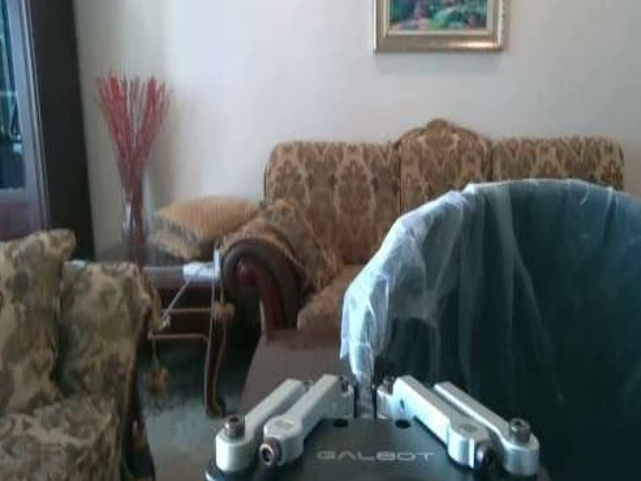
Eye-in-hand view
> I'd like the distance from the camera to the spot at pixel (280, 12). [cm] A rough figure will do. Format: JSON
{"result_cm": 265}
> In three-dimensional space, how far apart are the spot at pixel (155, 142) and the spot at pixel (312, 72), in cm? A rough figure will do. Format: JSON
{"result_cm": 106}
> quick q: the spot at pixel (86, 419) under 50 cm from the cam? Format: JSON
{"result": false}
